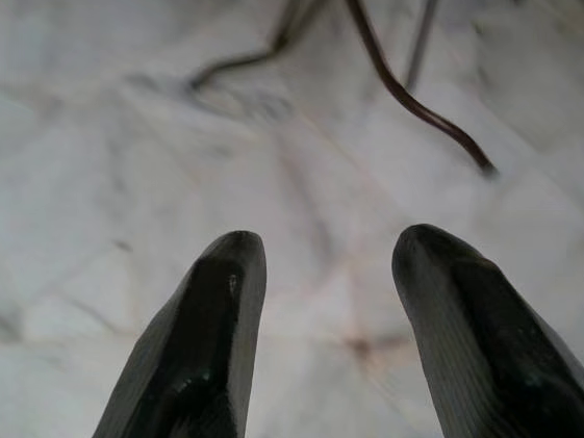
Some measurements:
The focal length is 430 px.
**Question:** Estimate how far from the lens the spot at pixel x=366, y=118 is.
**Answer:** 86.8 centimeters.

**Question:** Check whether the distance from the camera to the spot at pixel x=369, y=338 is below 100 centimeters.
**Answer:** Yes.

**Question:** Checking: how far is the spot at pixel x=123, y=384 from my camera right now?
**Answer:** 6.3 centimeters.

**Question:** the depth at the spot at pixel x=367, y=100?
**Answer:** 88.2 centimeters.

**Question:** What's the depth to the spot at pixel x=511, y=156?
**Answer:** 82.8 centimeters.

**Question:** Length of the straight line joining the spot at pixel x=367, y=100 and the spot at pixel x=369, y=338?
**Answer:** 48.1 centimeters.

